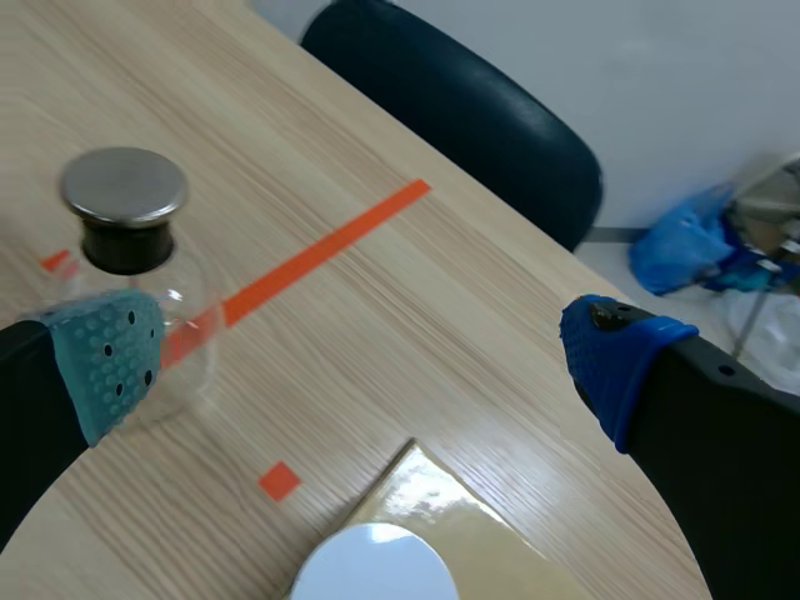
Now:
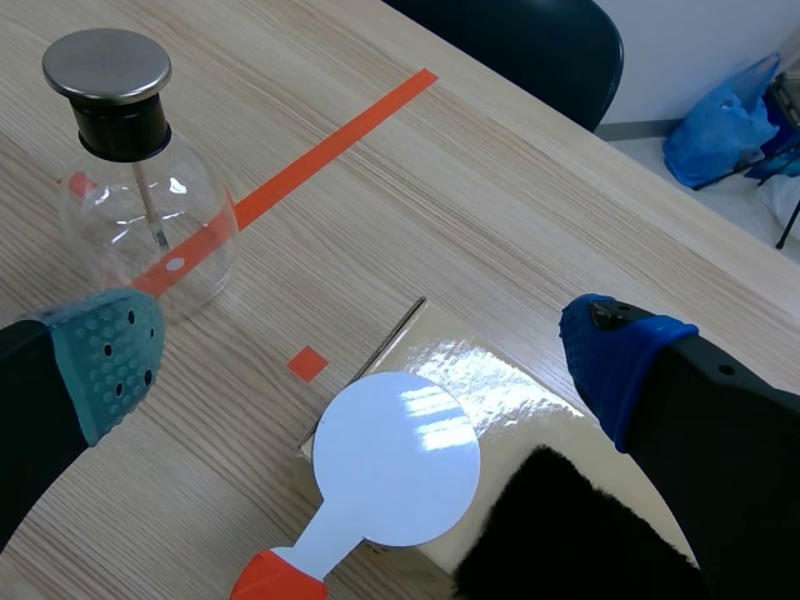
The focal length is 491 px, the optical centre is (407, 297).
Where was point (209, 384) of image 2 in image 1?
[172, 499]
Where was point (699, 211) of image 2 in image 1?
hidden
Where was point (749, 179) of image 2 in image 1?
[706, 290]
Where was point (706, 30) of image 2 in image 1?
[670, 155]
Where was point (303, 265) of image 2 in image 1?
[284, 371]
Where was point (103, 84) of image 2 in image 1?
[116, 206]
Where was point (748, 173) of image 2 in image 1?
[705, 285]
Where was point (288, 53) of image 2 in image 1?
[290, 151]
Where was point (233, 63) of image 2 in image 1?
[236, 156]
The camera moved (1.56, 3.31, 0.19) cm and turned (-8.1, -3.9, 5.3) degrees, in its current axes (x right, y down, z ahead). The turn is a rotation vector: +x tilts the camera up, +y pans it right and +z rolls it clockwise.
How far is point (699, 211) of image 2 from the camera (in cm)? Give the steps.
Match in image 1: hidden, so can't triangulate
Depth ≈ 48.8 cm
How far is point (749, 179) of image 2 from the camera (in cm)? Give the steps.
Match in image 1: (706, 290)
Lens distortion: small
With the camera's turn undone = (706, 290) rotated by (8.1, 3.9, -5.3) degrees = (754, 187)
Shift in y = 187 - 179 = 8 px, too small to triangulate
Depth ≈ 175.9 cm
